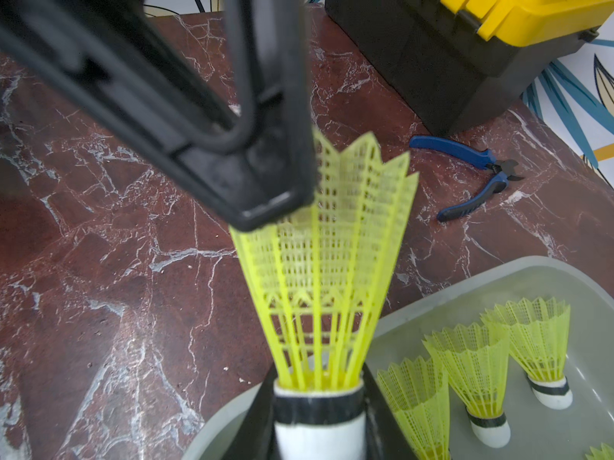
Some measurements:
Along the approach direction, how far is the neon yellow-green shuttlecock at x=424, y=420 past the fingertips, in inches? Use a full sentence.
The gripper's remaining advance to be level with the neon yellow-green shuttlecock at x=424, y=420 is 1.4 in.
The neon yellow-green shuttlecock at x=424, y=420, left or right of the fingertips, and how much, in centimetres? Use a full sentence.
The lateral move that lines the hand up with the neon yellow-green shuttlecock at x=424, y=420 is 6.8 cm right.
